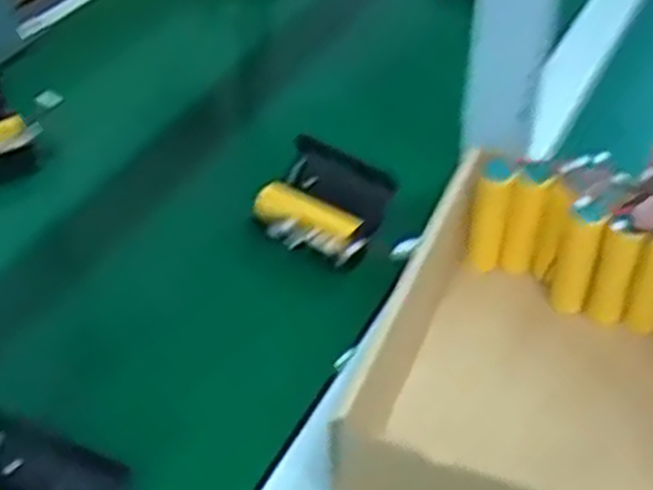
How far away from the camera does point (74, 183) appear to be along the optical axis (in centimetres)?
84.2

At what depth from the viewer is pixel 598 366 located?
1.638 ft

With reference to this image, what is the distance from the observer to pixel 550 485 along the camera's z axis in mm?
507

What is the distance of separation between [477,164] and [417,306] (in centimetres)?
9.2

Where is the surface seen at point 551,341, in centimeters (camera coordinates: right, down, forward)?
(12.7, 5.4, 50.9)

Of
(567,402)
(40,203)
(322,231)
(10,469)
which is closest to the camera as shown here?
(10,469)

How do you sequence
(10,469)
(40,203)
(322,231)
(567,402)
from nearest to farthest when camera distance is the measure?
(10,469)
(567,402)
(322,231)
(40,203)

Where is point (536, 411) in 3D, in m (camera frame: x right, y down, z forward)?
(0.119, 0.094, 0.511)

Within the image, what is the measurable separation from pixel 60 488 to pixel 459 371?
229 mm

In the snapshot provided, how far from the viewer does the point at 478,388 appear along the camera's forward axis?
0.522 metres

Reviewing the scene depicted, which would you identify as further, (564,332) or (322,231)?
(322,231)

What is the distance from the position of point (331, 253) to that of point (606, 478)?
20.7 centimetres

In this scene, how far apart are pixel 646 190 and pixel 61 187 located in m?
0.534

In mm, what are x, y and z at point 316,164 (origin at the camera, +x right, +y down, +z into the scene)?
(-6, -53, 605)

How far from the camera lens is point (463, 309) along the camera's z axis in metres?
0.526

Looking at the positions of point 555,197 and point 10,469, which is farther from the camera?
point 555,197

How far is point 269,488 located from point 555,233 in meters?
0.237

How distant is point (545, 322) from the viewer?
0.515 m

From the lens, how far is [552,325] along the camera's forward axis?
0.512 metres

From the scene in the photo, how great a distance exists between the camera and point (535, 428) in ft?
1.677

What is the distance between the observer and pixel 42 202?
824 mm

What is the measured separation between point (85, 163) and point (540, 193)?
1.539 ft

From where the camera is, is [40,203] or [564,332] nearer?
[564,332]
